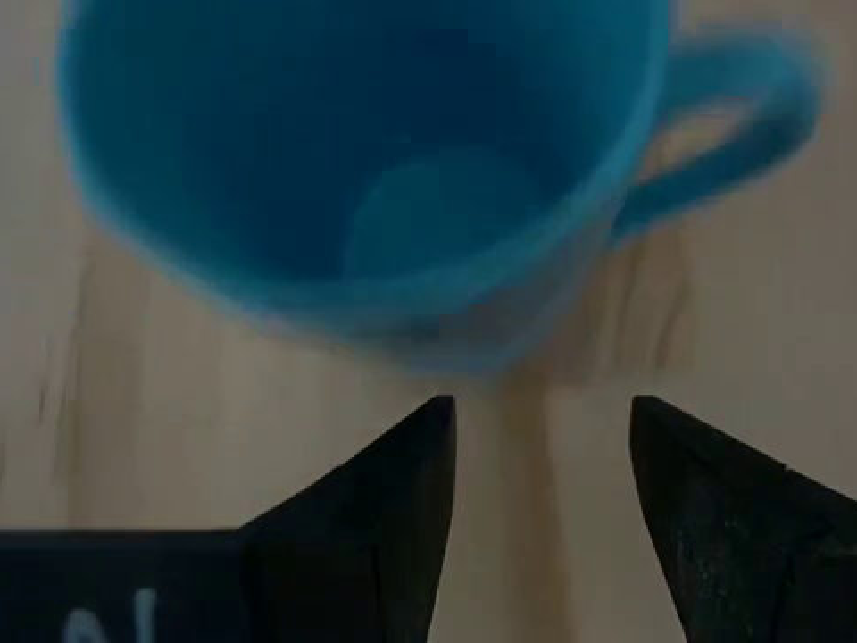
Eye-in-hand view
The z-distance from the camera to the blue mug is 0.146 metres.
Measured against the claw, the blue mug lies left.
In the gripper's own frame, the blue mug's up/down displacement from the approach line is 0.046 metres up.
